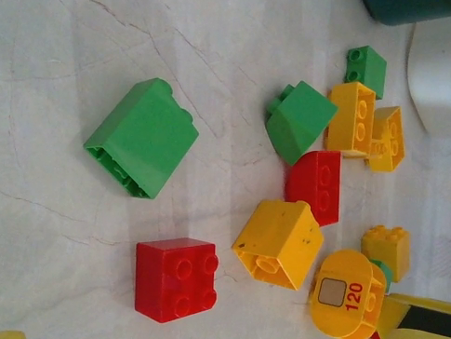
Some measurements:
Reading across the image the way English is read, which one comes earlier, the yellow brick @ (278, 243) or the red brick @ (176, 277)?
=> the red brick
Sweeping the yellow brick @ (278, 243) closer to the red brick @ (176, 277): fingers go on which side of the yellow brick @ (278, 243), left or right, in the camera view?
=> right
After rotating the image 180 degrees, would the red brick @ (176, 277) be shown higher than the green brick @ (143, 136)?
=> yes
